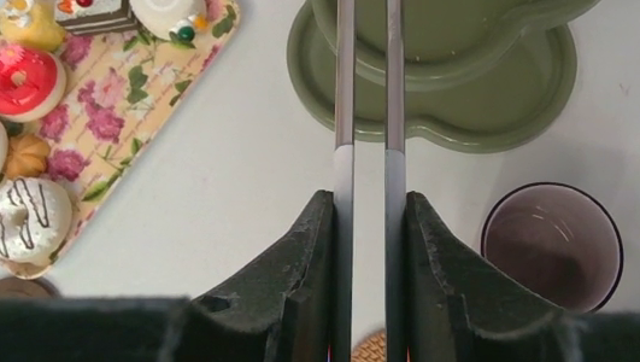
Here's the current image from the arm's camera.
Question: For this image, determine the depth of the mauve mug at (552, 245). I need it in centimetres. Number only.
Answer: 38.9

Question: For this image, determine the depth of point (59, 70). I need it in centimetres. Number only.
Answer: 48.5

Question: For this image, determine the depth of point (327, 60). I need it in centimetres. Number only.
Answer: 45.5

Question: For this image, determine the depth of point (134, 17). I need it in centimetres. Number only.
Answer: 48.7

